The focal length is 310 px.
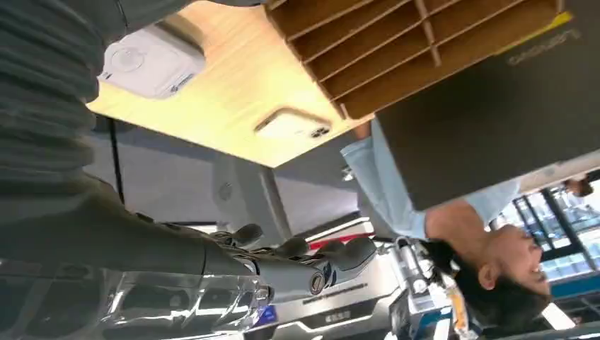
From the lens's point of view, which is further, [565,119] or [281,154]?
[281,154]

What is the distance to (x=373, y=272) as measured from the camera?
233.18 inches

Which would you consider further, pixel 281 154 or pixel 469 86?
pixel 281 154

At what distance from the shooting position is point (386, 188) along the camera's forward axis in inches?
36.60

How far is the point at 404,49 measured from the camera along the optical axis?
0.896ft

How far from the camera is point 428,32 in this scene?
256mm

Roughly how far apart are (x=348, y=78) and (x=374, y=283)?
6.179 metres

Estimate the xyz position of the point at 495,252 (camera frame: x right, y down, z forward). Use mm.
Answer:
(491, 202, 762)

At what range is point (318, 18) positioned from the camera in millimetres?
240

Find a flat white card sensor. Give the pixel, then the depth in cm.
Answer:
[152,61], 30.5 cm

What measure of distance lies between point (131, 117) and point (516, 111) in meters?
0.455

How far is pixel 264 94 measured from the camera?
1.548 feet

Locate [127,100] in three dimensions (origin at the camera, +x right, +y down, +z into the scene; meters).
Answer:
(-0.213, -0.089, 0.375)

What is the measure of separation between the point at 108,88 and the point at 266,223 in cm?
124.7

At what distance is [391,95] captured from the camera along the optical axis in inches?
11.82

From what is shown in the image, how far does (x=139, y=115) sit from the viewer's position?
412mm

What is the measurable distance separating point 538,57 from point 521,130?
8.6 centimetres

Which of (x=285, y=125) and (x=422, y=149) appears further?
(x=285, y=125)
